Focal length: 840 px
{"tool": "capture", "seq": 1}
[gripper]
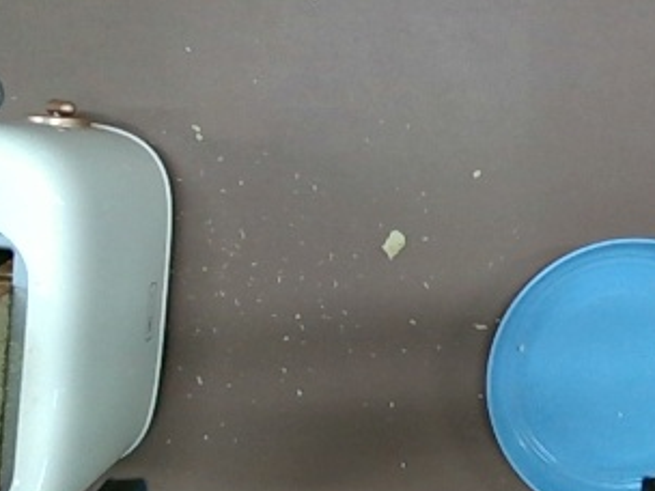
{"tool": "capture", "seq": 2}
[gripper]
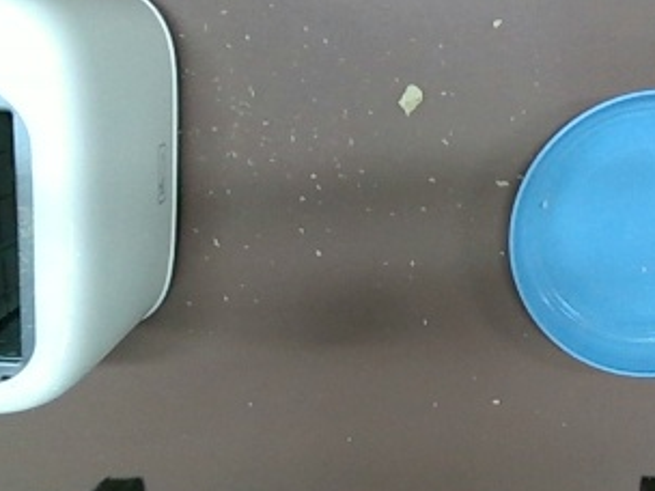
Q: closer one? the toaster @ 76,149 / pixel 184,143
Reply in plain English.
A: Closer: the toaster @ 76,149
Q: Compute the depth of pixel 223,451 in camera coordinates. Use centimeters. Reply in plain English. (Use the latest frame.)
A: I'd estimate 63.9 centimetres.
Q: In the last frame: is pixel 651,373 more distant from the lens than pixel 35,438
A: No.
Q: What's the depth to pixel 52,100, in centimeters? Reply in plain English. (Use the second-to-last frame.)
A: Roughly 55.8 centimetres.
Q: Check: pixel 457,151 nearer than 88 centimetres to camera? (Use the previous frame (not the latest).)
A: Yes.
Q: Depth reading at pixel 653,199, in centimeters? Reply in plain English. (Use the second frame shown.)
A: Depth: 54.2 centimetres.
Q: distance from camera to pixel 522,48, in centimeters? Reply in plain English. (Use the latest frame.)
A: 53.1 centimetres, roughly.
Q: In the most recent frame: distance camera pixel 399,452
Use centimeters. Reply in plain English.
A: Looks like 62.3 centimetres.
